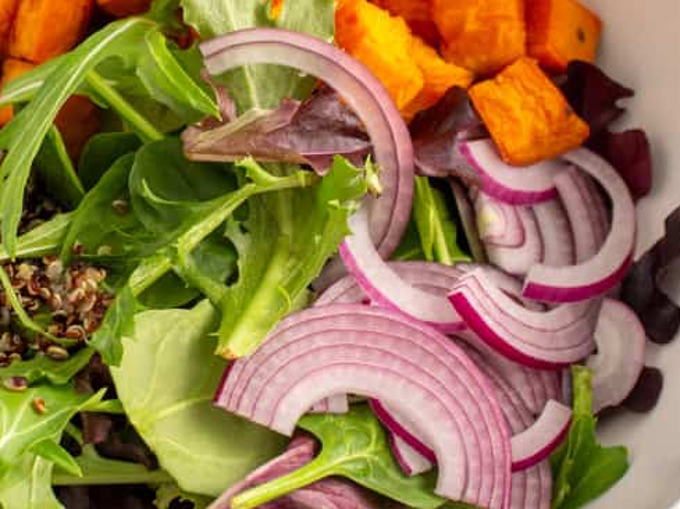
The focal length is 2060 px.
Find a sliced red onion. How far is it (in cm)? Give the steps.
Position in the image: (380, 377)
Edge pixels: (263, 344), (506, 440)
Size in pixels = √((506 − 263)² + (440 − 344)²) = 261 px
Real size ≈ 5.3 cm
Depth = focal length × real size / size in pixels = 2060 × 5.3 / 261 = 41.8 cm
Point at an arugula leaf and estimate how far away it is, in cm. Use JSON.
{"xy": [360, 467], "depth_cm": 41.5}
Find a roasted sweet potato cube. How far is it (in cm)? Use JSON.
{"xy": [476, 0], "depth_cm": 47.0}
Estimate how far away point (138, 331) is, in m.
0.418
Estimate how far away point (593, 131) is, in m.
0.469
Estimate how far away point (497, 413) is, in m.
0.421
